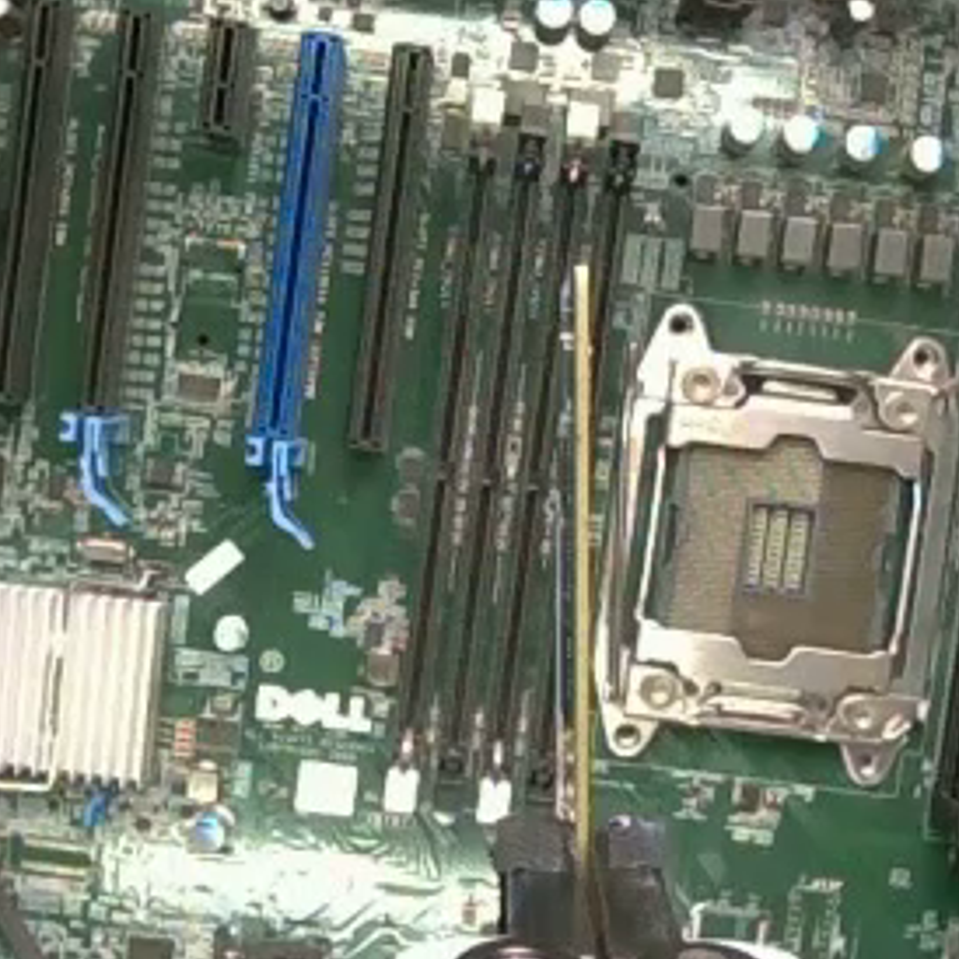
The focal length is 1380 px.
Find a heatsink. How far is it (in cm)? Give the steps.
Pixel: (57, 663)
Endpoints: (48, 778), (64, 589)
Size in the image = sqrt((64 - 48)^2 + (778 - 589)^2) = 190 px
True size ≈ 4.3 cm
Depth = focal length * true size / size in the image = 1380 * 4.3 / 190 = 31.2 cm
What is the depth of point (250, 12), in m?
0.310
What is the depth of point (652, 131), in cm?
31.1
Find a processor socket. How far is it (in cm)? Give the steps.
Pixel: (782, 495)
Endpoints: (751, 728), (798, 364)
Size in the image = sqrt((798 - 751)^2 + (728 - 364)^2) = 367 px
True size ≈ 8.3 cm
Depth = focal length * true size / size in the image = 1380 * 8.3 / 367 = 31.2 cm
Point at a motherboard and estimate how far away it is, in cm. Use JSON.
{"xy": [306, 117], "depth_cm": 30.3}
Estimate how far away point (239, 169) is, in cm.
31.1
